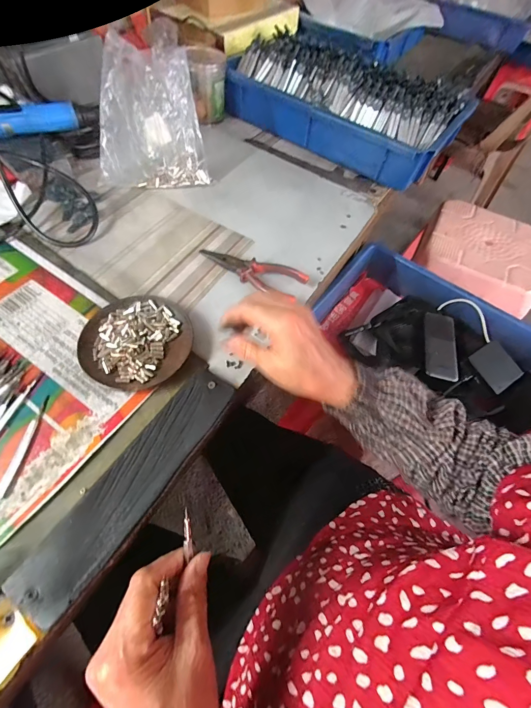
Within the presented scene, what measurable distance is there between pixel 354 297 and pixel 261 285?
307mm

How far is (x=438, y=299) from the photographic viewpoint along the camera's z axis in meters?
0.611

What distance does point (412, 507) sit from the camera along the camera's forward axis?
39.7cm

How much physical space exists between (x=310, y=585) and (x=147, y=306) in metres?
0.337

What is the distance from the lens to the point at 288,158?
59.6cm

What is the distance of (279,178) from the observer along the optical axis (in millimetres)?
549

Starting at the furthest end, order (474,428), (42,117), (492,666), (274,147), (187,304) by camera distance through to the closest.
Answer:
(274,147) → (42,117) → (187,304) → (474,428) → (492,666)

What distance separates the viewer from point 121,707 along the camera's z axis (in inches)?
6.74

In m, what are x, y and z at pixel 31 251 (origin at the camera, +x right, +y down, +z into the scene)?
(-0.301, -0.132, 0.409)

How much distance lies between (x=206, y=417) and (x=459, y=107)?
2.353 feet

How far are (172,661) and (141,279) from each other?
0.364 meters

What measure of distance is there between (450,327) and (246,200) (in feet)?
1.350

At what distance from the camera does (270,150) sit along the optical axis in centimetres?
59.7

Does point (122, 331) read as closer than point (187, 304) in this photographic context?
Yes

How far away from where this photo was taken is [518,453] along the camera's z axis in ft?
0.964

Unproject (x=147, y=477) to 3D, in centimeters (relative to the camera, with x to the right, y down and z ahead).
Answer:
(-10.5, 11.0, 28.3)

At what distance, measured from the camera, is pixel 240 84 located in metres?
0.586

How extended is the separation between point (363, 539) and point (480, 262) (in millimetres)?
727

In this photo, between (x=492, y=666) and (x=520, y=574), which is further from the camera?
(x=520, y=574)

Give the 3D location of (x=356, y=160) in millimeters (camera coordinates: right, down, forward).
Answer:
(164, -347, 573)

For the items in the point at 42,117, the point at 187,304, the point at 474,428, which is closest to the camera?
the point at 474,428

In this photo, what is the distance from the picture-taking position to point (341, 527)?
1.216ft

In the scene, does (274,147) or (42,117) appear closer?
(42,117)
